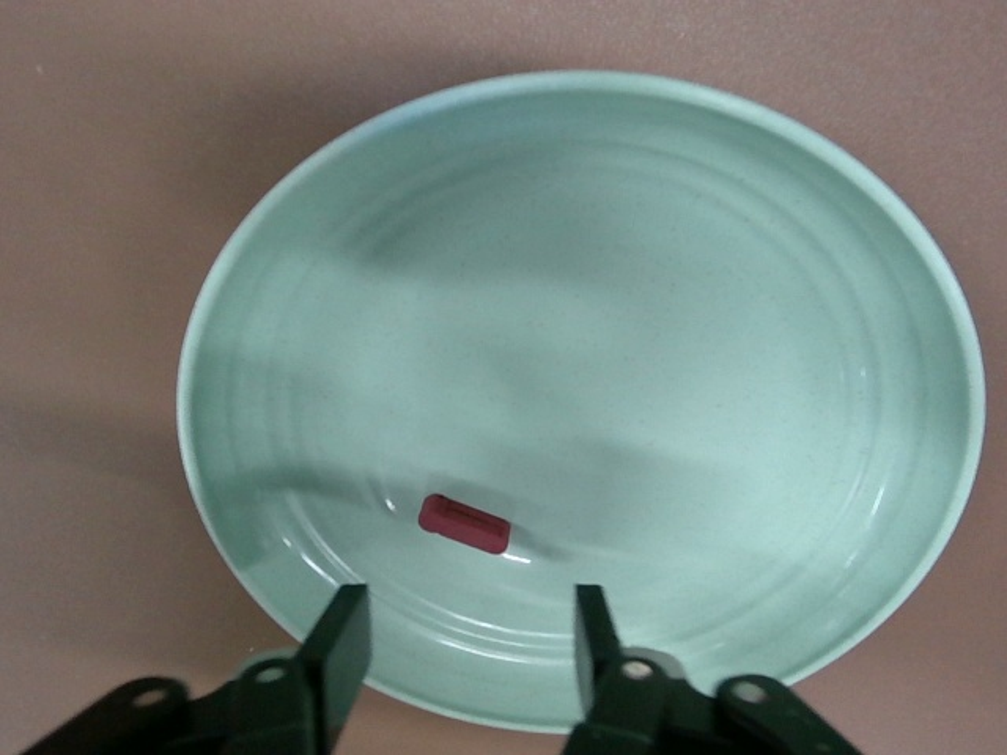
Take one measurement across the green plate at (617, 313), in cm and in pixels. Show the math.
Real span ≈ 18.6 cm
Opposite edges: (188, 475), (968, 313)
Apparent span = √((968 - 188)² + (475 - 313)²) = 797 px
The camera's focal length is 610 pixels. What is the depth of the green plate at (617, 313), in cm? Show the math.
Distance = focal length × real span / apparent span = 610 × 18.6 / 797 = 14.2 cm
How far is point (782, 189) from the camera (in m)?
0.130
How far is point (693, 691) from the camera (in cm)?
11.5
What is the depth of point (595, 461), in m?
0.178
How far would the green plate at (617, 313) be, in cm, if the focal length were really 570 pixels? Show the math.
Distance = focal length × real span / apparent span = 570 × 18.6 / 797 = 13.3 cm
